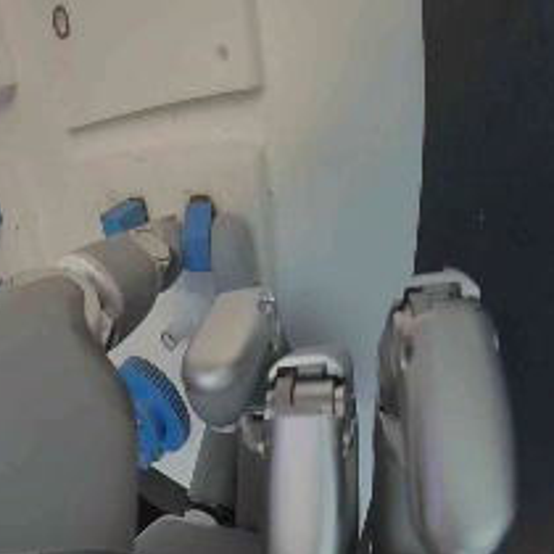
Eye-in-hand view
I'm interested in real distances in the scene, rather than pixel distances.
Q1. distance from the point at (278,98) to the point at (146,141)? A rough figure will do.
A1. approx. 6 centimeters

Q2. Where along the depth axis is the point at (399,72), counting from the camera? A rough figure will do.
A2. approx. 10 centimeters

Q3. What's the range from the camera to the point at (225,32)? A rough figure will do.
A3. approx. 11 centimeters

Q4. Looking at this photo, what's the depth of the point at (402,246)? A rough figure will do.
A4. approx. 13 centimeters

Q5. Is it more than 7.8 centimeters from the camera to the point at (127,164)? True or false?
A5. true

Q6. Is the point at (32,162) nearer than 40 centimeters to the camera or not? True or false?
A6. true

